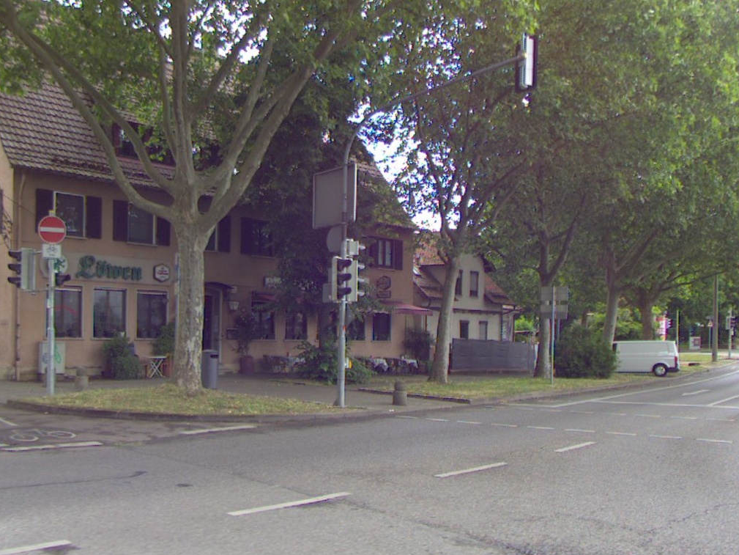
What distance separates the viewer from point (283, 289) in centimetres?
2474

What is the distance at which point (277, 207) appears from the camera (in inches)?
922

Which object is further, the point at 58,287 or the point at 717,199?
the point at 717,199

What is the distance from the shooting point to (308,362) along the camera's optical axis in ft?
80.6

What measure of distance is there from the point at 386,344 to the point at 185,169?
1975 centimetres

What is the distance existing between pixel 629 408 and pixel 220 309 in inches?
604

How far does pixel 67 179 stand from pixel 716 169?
72.3 feet

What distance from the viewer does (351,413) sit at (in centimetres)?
1451

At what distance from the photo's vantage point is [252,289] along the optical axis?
92.6ft

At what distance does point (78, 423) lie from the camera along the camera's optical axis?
1161 centimetres

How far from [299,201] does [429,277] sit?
51.1 feet

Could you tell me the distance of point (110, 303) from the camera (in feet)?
94.0

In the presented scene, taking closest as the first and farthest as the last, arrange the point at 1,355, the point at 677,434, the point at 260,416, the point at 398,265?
the point at 677,434 → the point at 260,416 → the point at 1,355 → the point at 398,265

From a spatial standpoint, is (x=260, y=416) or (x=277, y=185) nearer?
(x=260, y=416)

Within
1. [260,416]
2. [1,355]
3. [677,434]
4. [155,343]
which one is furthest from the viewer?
[155,343]

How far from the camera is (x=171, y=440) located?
10.1m

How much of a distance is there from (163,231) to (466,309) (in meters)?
19.9

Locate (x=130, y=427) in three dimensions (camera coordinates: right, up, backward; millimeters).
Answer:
(-3957, -2373, -11383)

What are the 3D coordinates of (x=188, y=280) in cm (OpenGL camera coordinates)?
(-416, -5, -1615)

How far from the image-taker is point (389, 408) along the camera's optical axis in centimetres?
1557

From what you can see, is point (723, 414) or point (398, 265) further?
point (398, 265)

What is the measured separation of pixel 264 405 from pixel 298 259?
9.90m

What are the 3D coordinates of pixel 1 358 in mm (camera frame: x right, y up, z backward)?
(-11565, -2396, -21258)
